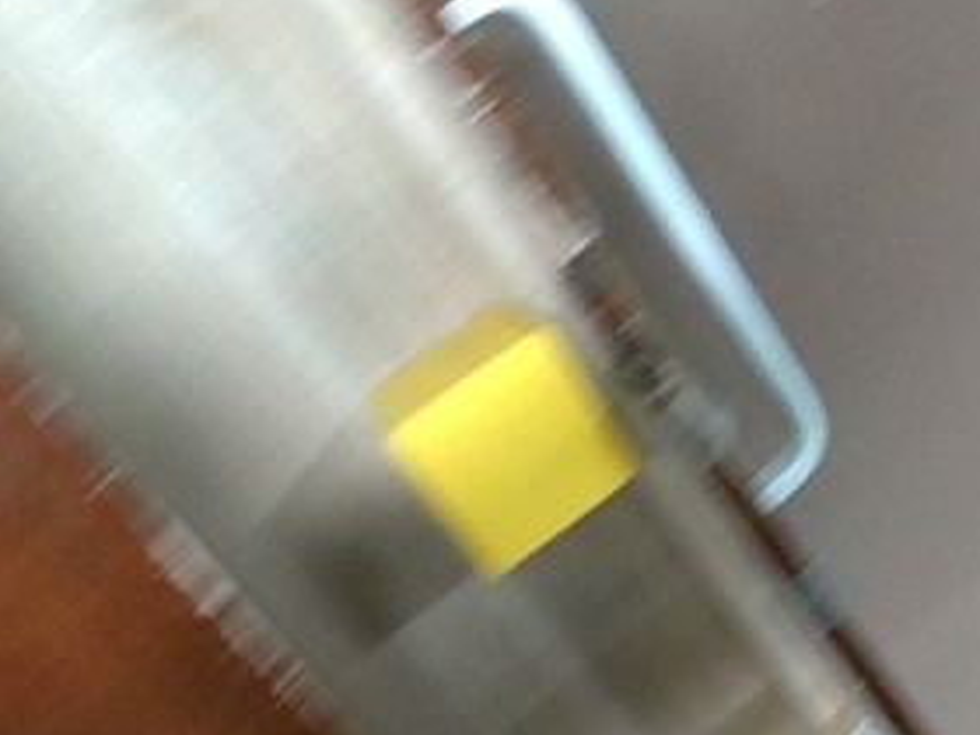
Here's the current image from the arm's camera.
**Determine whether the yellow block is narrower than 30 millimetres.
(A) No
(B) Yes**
A

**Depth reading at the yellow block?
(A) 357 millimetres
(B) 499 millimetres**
A

